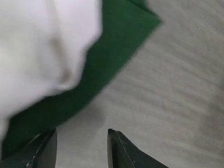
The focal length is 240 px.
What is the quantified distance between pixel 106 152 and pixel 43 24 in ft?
0.323

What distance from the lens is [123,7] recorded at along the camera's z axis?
14.6 cm

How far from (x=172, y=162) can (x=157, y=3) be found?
0.126 metres

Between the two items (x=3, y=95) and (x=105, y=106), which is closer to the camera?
(x=3, y=95)

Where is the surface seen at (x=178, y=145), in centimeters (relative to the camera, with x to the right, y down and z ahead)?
(5.5, 5.1, 20.1)

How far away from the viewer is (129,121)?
17.3cm

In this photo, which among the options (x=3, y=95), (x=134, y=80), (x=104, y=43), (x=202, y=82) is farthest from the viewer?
(x=202, y=82)

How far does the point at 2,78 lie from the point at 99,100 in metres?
0.063

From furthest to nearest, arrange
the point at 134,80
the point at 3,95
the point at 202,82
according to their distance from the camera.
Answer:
1. the point at 202,82
2. the point at 134,80
3. the point at 3,95

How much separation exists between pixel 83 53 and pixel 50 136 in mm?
51

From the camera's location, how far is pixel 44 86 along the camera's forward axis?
13.0 cm

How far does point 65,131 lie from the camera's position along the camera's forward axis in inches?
6.04

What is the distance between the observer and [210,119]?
0.685 ft

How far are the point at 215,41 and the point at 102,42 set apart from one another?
91mm

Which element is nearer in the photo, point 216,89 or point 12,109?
point 12,109

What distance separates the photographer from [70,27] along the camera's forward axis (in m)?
0.132

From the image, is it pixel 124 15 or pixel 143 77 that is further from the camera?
pixel 143 77

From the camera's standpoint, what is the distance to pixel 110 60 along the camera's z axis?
150 mm

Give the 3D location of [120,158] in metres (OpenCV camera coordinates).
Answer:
(0.004, 0.033, 0.105)

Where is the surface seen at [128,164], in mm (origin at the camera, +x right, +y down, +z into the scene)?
(6, 30, 89)

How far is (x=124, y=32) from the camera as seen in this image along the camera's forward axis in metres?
0.149

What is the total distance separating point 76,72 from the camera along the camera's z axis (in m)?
0.139

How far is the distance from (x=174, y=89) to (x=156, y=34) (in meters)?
0.044
